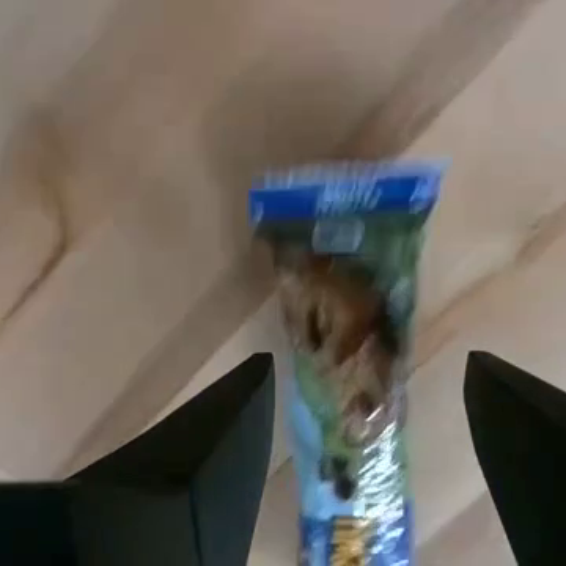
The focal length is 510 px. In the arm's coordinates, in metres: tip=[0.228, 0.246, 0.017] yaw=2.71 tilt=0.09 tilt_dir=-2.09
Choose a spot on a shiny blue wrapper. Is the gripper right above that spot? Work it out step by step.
Shiny blue wrapper: pixel (345, 283)
Going straight down, the gripper lands at: (364, 348)
Error right in the image ~ -0.005 m
Error up in the image ~ 0.015 m
Image right, in the arm's axes = (cos(yaw), sin(yaw)) = (cos(2.71), sin(2.71)) = (-0.908, 0.418)
Image up, in the arm's axes = (-sin(yaw), cos(yaw)) = (-0.418, -0.908)
Move = error right * image right + error up * image up = -0.005 * (-0.908, 0.418) + 0.015 * (-0.418, -0.908) = (-0.002, -0.016) m
Goal = tip + move = (0.228, 0.246) + (-0.002, -0.016) = (0.226, 0.230) m
Distance to move = sqrt((-0.002)**2 + (-0.016)**2) = 0.016 m
Lined up (within 0.02 m)? 0.016 < 0.02, so yes
